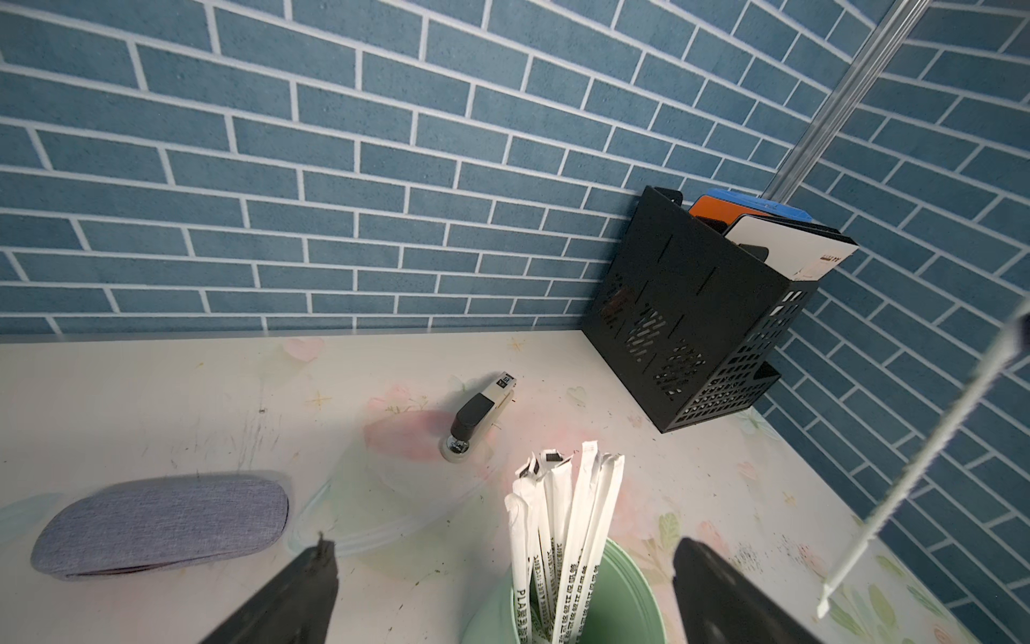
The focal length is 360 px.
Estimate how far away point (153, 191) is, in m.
0.379
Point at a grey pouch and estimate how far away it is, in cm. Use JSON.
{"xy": [161, 518], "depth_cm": 30.1}
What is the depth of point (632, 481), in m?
0.503
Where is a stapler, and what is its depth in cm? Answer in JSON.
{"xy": [479, 416], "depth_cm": 42.9}
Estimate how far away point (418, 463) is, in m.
0.427
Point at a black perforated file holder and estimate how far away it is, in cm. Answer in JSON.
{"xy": [697, 312], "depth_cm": 49.9}
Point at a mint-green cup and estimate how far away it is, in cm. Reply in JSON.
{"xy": [624, 608], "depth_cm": 23.9}
